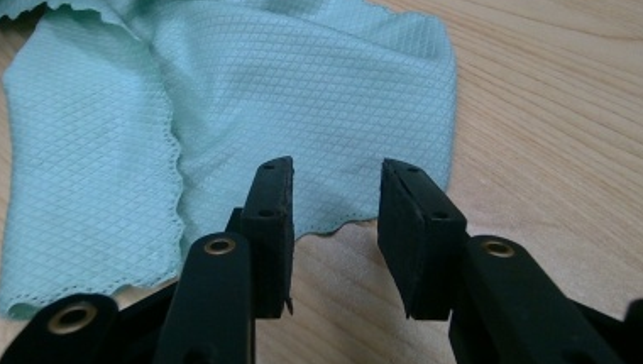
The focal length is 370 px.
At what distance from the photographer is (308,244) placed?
0.117 m

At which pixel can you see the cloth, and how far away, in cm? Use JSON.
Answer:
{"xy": [288, 77], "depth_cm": 14.4}

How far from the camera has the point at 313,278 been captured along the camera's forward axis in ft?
0.367

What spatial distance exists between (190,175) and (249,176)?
0.022 metres

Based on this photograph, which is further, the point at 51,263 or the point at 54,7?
the point at 54,7

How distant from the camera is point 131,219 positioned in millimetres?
123

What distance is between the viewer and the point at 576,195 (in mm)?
122

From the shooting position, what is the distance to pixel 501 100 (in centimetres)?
14.0

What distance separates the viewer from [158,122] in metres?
0.139

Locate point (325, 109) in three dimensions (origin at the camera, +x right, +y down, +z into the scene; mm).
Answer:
(1, -28, 140)

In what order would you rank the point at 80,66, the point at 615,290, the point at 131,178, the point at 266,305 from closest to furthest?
the point at 266,305, the point at 615,290, the point at 131,178, the point at 80,66

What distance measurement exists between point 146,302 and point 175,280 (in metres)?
0.050

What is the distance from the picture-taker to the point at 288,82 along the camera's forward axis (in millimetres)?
145

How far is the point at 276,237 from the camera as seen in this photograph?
0.073 m

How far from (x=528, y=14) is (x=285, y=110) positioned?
0.374ft

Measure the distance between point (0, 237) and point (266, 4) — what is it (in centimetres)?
13.5

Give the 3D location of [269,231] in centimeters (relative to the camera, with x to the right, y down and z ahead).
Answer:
(-1.0, 1.0, 7.3)
